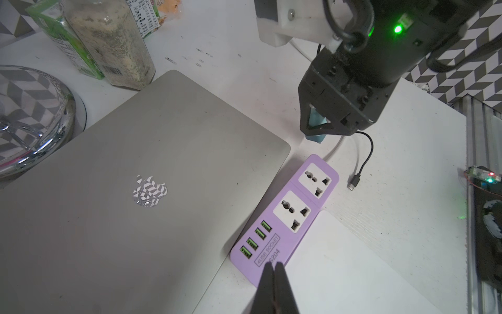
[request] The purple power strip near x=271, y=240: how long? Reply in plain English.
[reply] In the real world, the longest dimension of the purple power strip near x=271, y=240 is about 0.146 m.
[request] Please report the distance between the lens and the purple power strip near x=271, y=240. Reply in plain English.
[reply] The distance between the lens and the purple power strip near x=271, y=240 is 0.178 m.
